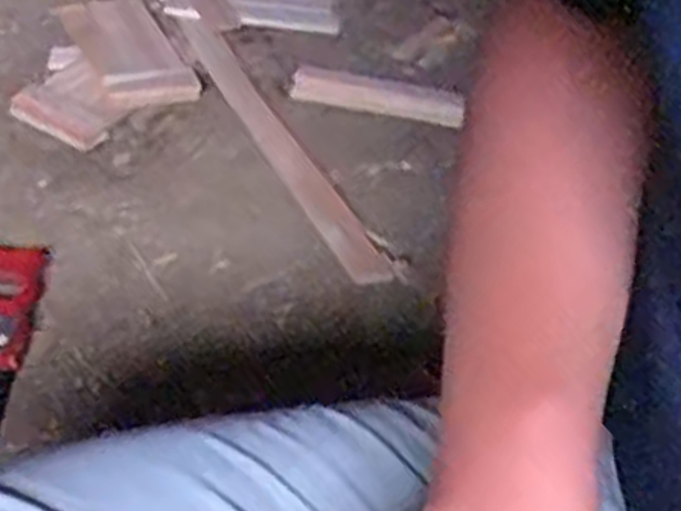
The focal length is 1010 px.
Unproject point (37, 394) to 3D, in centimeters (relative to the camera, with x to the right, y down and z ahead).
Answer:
(-23.4, 10.7, 76.6)

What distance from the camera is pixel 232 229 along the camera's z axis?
0.92m

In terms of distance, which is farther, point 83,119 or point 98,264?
point 83,119

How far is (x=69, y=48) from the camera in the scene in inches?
42.05

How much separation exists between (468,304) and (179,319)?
0.51 metres

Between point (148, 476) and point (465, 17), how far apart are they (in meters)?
0.87

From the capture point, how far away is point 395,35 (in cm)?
116.4

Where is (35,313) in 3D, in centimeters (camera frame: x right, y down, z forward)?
(-25.4, 4.8, 83.1)

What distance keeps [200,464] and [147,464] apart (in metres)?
0.02

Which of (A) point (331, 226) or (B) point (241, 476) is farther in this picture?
(A) point (331, 226)

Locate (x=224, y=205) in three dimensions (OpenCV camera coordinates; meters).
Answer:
(-0.109, -0.047, 0.942)

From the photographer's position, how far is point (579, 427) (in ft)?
1.05

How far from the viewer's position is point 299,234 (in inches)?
35.92

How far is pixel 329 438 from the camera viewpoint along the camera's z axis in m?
0.45

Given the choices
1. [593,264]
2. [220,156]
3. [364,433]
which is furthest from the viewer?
[220,156]

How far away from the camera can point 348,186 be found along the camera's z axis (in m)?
0.97

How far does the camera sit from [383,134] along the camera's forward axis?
3.372ft

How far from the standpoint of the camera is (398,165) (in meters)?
0.99

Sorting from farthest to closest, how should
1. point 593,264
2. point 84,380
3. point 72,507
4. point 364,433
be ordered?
point 84,380
point 364,433
point 72,507
point 593,264

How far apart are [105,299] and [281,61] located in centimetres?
37.9

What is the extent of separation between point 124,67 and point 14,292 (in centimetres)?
30.4

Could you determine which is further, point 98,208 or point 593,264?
point 98,208

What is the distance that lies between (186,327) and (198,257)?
0.265 ft
